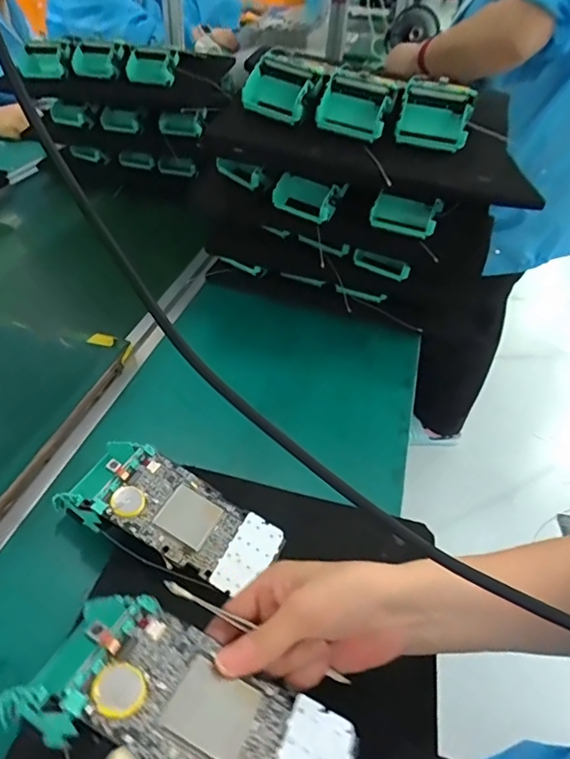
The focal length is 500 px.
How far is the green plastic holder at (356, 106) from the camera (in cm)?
50.3
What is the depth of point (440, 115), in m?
0.47
